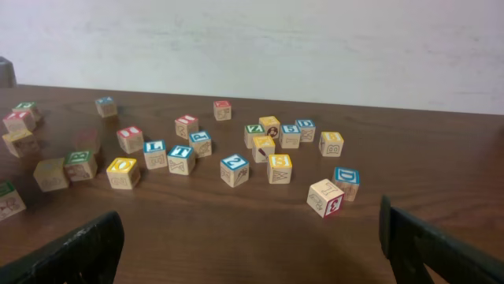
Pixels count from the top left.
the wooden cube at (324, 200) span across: 4.6 centimetres
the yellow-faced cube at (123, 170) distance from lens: 32.8 centimetres
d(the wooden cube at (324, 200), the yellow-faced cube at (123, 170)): 25.5 centimetres
